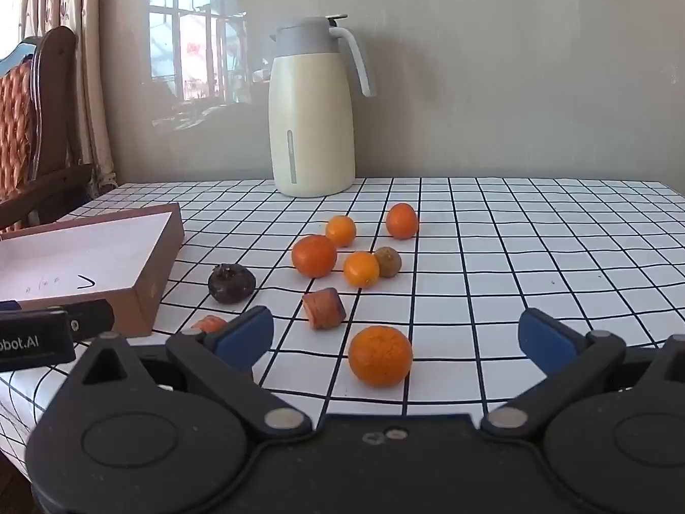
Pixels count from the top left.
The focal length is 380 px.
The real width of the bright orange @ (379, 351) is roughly 3.7 centimeters.
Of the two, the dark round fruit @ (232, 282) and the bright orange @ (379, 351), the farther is the dark round fruit.
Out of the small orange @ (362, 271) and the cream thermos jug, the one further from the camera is the cream thermos jug.
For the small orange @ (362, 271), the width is 3.1 centimeters.
